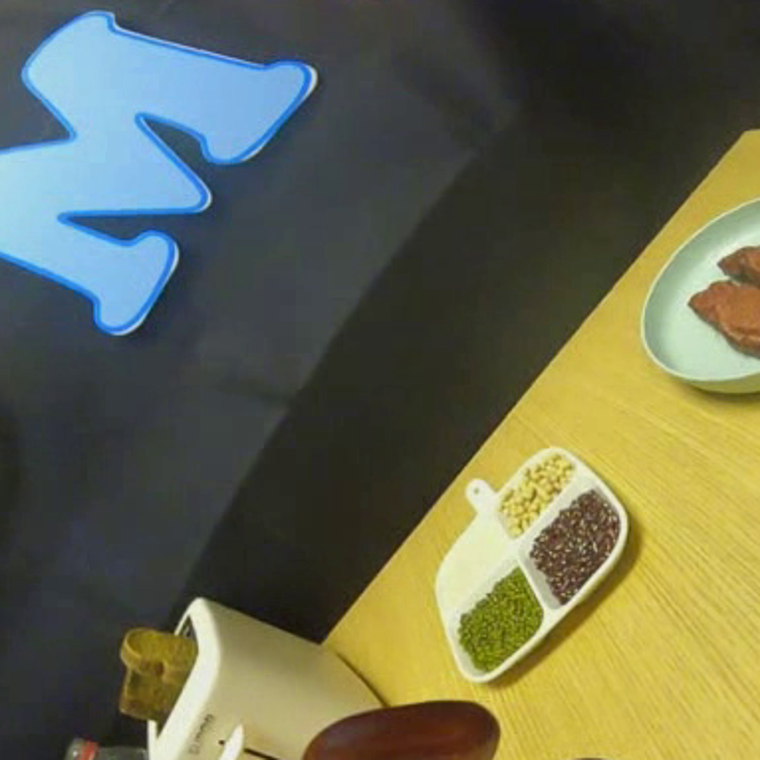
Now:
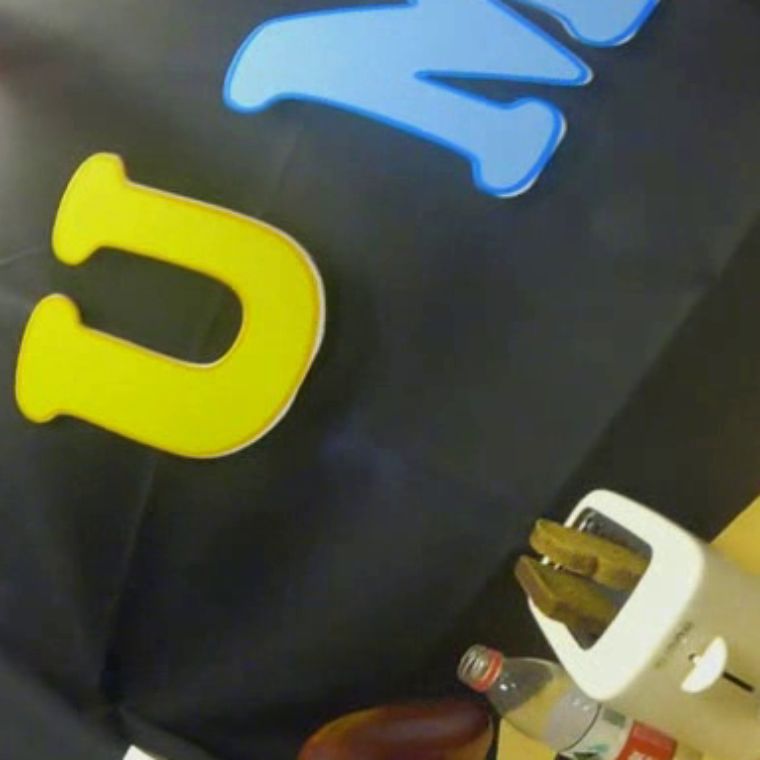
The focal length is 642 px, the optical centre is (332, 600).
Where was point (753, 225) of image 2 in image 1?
[335, 340]
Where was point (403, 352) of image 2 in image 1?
[33, 481]
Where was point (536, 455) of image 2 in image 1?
[154, 567]
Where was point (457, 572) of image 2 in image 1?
[102, 669]
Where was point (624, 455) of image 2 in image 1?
[224, 564]
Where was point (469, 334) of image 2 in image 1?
[84, 463]
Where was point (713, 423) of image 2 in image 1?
[310, 526]
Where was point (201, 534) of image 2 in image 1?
out of view
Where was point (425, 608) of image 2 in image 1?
[83, 702]
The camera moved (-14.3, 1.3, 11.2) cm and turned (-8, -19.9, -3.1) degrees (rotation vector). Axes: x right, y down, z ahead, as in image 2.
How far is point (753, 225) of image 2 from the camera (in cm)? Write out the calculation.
In image 1: (335, 340)
Lens distortion: too large to triangulate
Estimated depth ≈ 33.6 cm
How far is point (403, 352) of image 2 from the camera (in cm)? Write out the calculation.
In image 1: (33, 481)
Lens distortion: too large to triangulate
Estimated depth ≈ 53.1 cm
